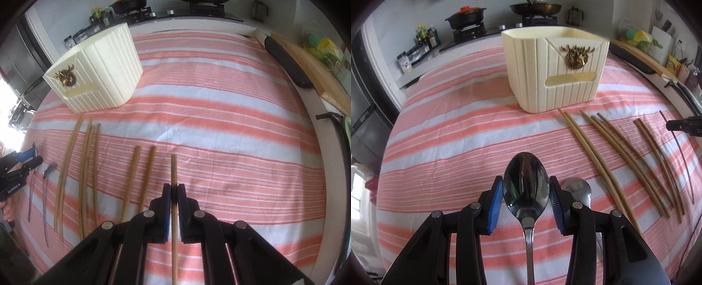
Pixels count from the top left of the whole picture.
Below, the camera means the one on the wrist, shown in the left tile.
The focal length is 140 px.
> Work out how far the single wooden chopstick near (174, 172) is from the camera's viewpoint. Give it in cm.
Approx. 13.4 cm
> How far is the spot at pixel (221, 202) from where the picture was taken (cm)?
Approx. 13.4 cm
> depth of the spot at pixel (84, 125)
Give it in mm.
Approx. 212 mm
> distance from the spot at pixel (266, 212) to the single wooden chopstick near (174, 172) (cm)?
Approx. 12.1 cm
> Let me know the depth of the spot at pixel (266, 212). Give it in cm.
Approx. 11.9 cm
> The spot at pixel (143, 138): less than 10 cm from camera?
Nope
